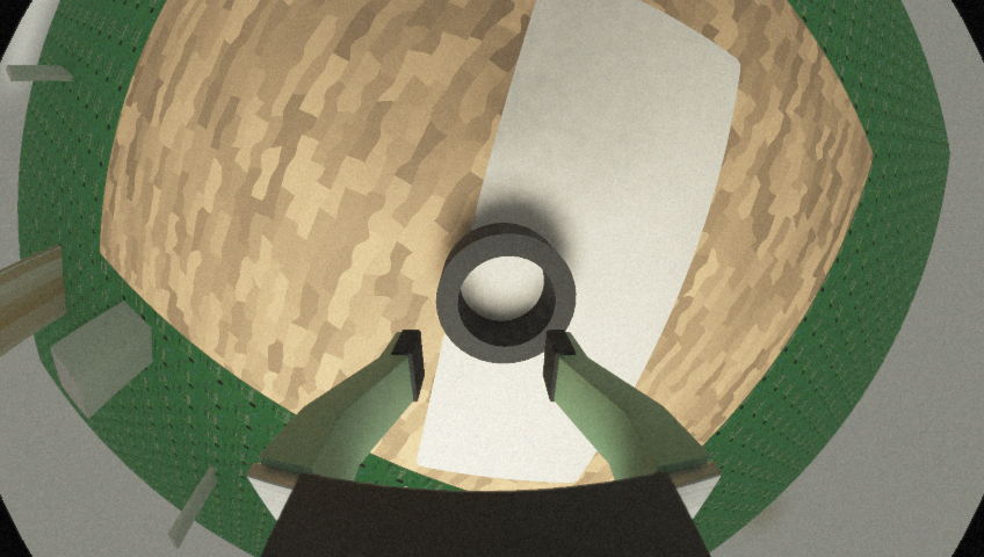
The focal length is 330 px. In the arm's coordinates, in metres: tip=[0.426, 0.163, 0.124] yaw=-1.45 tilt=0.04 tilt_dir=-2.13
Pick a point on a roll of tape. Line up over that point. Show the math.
Roll of tape: pixel (515, 331)
Where the gripper would land: (479, 265)
Gap right in the picture ≈ 0.032 m
Gap up in the picture ≈ -0.053 m
Picture right, in the arm's axes = (cos(yaw), sin(yaw)) = (cos(-1.45), sin(-1.45)) = (0.121, -0.993)
Picture up, in the arm's axes = (-sin(yaw), cos(yaw)) = (0.993, 0.121)
Move = gap right × picture right + gap up × picture up = 0.032 × (0.121, -0.993) + (-0.053) × (0.993, 0.121) = (-0.049, -0.038) m
Goal = tip + move = (0.426, 0.163) + (-0.049, -0.038) = (0.377, 0.125) m
Distance to move = √((-0.049)² + (-0.038)²) = 0.062 m
Lined up before the move (within 0.02 m)? 0.062 ≥ 0.02, so no
